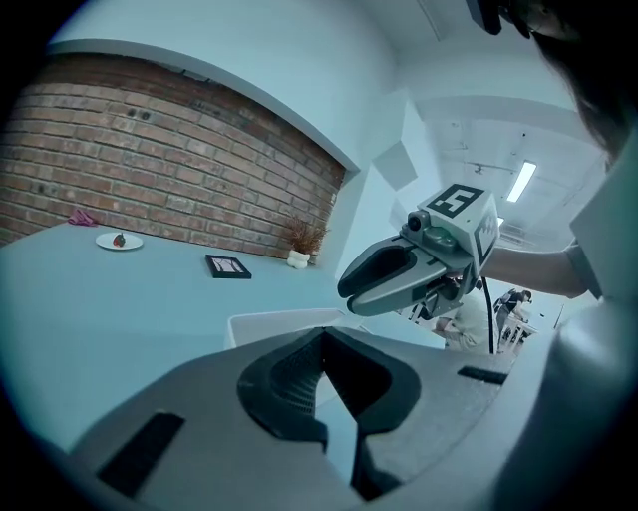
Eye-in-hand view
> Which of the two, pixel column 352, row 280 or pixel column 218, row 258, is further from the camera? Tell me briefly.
Pixel column 218, row 258, it's more distant.
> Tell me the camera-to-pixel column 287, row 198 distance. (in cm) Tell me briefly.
Estimated at 75.1 cm.
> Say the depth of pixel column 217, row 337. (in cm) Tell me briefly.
Pixel column 217, row 337 sits about 18.1 cm away.
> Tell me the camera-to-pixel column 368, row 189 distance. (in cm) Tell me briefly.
85.4 cm, roughly.
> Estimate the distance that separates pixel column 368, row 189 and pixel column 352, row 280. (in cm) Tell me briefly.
That's roughly 83.9 cm.
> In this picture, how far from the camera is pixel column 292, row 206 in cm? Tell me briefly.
Depth: 78.4 cm.
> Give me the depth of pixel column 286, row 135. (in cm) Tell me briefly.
Looks like 62.7 cm.
